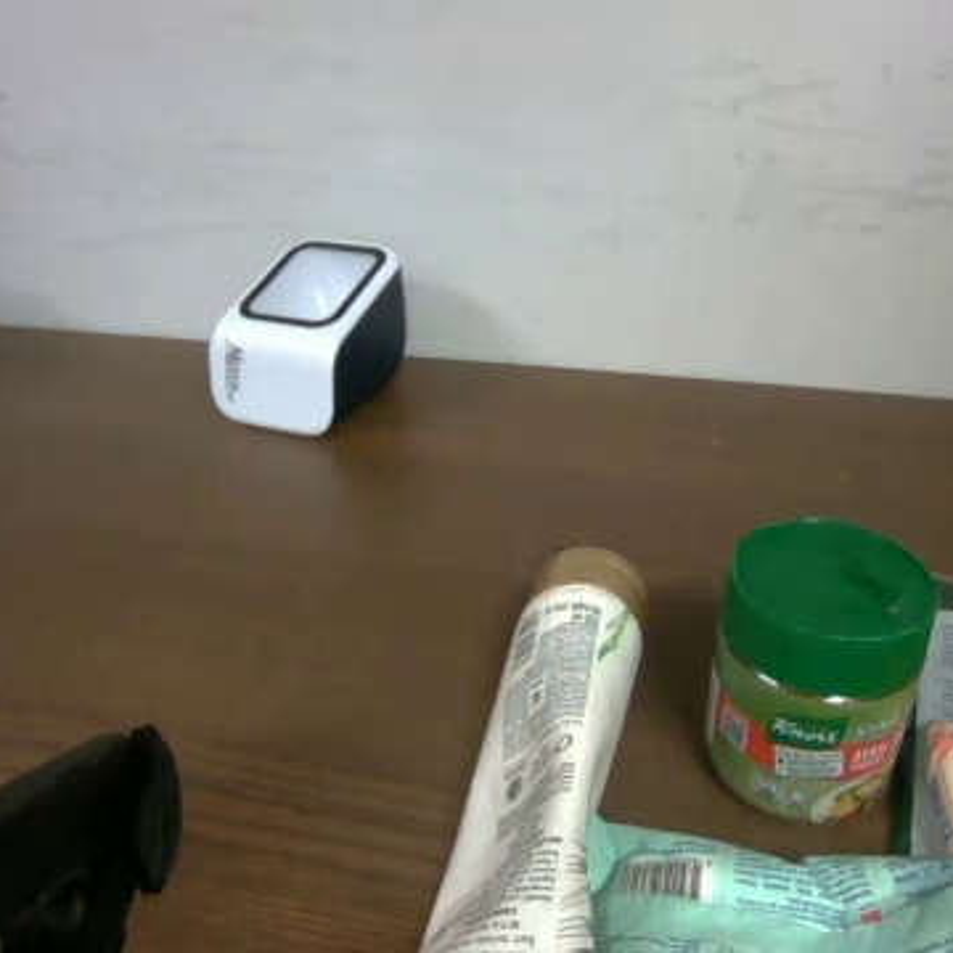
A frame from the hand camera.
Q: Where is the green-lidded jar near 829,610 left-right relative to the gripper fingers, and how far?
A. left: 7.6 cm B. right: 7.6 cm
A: B.
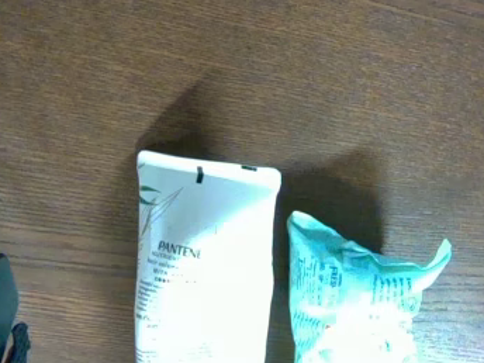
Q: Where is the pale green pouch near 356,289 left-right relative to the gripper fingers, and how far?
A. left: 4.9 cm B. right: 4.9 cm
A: B.
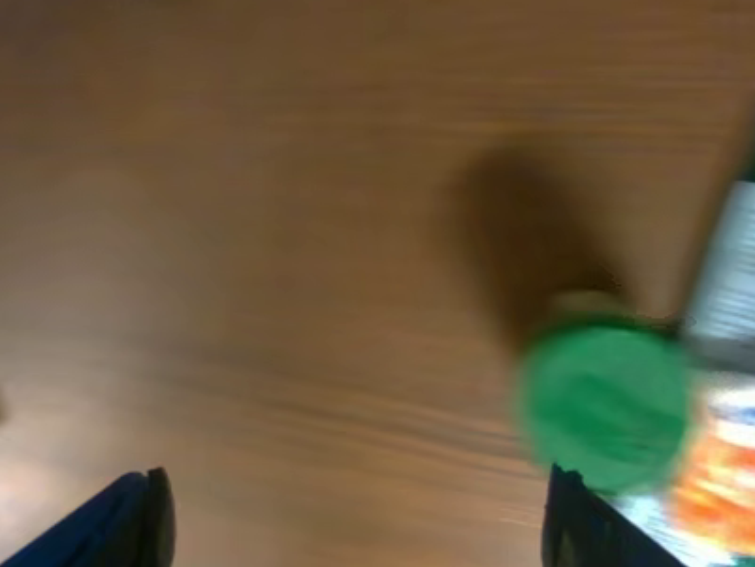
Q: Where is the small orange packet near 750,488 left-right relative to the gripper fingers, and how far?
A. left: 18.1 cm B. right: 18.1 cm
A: B.
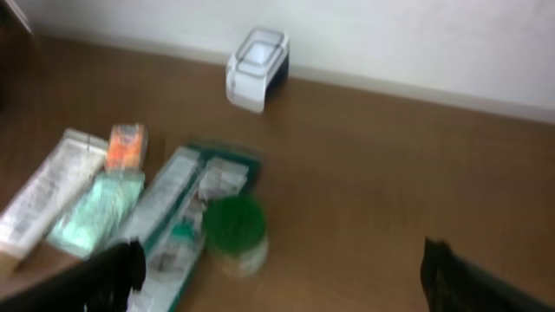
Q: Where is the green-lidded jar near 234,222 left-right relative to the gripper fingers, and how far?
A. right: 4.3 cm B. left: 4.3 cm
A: B.
